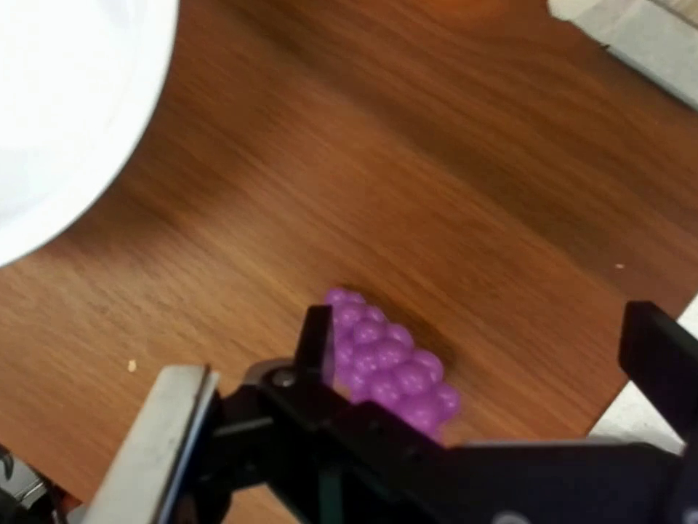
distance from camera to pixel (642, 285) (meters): 0.232
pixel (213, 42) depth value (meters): 0.246
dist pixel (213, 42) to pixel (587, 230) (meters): 0.189
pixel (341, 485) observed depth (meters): 0.096
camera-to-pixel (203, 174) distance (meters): 0.252
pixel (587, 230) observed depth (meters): 0.233
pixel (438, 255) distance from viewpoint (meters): 0.243
